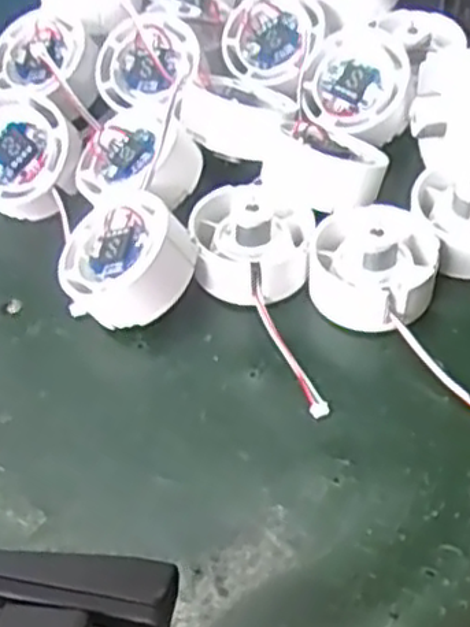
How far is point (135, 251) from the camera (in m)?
0.35
